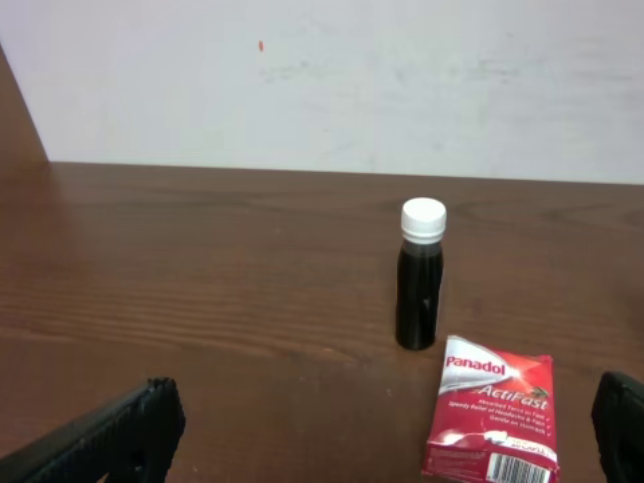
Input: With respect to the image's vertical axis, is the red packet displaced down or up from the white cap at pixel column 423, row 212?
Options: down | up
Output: down
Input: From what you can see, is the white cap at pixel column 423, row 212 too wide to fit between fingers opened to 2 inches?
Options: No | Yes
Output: No
